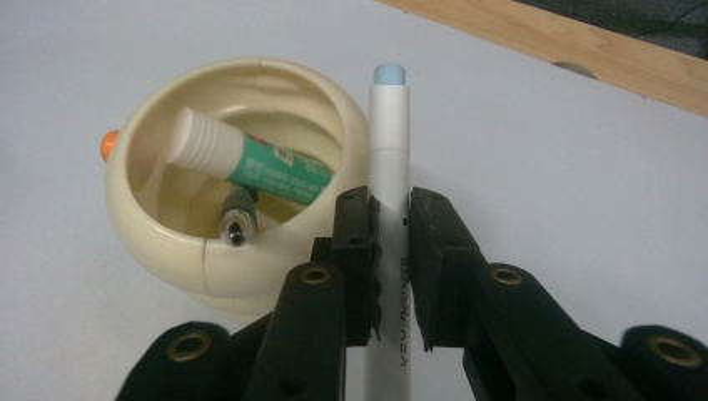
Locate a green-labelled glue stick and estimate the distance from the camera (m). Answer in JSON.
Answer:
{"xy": [251, 157], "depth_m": 0.166}

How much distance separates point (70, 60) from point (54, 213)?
140mm

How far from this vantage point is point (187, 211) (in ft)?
0.588

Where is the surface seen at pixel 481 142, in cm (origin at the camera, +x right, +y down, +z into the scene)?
(8.9, -4.0, 25.2)

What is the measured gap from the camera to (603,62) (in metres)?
0.320

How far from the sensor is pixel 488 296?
65 mm

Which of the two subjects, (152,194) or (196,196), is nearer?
(152,194)

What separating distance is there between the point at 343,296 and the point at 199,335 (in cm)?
2.5

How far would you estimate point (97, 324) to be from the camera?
0.637ft

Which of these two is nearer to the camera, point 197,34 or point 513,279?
point 513,279

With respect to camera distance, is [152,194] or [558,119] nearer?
[152,194]

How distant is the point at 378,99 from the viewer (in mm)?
99

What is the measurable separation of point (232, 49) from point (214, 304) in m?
0.226

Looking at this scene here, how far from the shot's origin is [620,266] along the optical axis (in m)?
0.212

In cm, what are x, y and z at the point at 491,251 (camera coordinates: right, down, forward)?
(8.2, 3.0, 21.5)

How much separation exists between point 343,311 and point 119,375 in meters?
0.182

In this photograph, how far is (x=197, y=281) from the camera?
11.5cm

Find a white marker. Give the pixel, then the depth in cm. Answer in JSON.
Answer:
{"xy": [388, 157], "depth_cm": 9.7}

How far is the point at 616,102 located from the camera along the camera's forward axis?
271 millimetres
